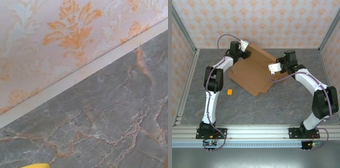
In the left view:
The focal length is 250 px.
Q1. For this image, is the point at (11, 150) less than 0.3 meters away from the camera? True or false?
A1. True

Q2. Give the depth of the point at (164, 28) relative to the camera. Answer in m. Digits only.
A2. 0.263

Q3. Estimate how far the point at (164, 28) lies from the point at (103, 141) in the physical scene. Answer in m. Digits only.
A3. 0.143

